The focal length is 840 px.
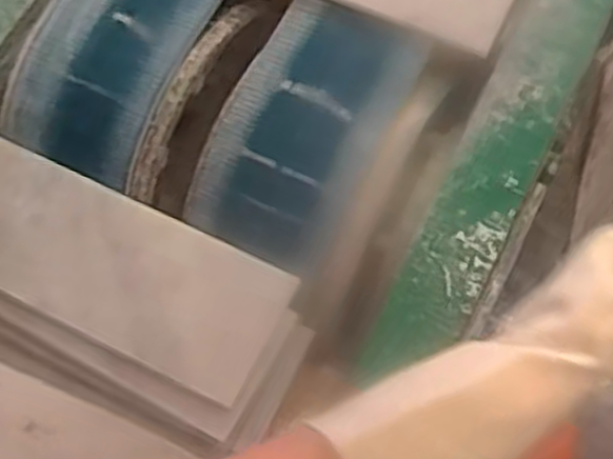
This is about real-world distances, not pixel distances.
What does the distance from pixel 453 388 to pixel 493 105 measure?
0.906ft

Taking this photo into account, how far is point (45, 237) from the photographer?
62.3 cm

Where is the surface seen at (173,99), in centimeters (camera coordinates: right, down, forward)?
(-9.7, -9.6, 62.6)

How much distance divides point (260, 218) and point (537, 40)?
9.77 inches

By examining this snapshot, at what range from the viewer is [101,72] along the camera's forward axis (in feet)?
2.096

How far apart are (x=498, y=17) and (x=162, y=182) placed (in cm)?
32.1

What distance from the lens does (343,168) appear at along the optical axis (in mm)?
608

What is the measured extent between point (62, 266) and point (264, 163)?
0.526 feet

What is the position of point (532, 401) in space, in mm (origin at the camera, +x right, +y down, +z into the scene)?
(109, 83, 398)

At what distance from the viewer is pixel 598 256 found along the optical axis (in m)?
0.438

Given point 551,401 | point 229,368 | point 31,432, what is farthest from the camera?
point 31,432

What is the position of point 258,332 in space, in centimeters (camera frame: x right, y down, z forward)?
(-3.2, 7.1, 58.7)

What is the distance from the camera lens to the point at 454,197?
0.582 metres

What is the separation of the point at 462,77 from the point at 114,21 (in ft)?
0.877

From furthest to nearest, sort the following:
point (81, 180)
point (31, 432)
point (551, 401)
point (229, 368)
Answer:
point (31, 432) → point (81, 180) → point (229, 368) → point (551, 401)

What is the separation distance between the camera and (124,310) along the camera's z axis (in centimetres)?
59.5

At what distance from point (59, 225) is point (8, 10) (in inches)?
7.80

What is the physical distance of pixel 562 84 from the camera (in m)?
0.607

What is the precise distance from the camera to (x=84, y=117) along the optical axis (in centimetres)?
63.8

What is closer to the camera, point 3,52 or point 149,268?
point 149,268

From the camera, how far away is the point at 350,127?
1.992 ft

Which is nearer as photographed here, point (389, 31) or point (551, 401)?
point (551, 401)

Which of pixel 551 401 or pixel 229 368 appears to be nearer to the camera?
pixel 551 401
